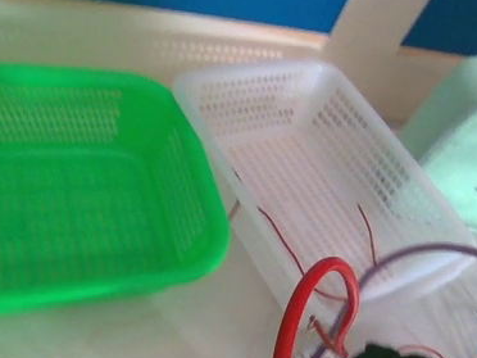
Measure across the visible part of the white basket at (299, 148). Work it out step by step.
Real size ≈ 29.0 cm
Edges: (278, 62), (367, 267)
Size in pixels = √((367 − 278)² + (267 − 62)²) = 223 px
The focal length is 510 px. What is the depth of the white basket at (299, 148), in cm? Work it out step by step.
Distance from the camera = focal length × real size ÷ size in pixels = 510 × 29.0 ÷ 223 = 66.3 cm
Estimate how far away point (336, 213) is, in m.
0.686
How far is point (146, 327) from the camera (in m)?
0.510
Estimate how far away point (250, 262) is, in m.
0.600
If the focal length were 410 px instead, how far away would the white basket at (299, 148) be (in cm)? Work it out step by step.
Distance from the camera = focal length × real size ÷ size in pixels = 410 × 29.0 ÷ 223 = 53.3 cm
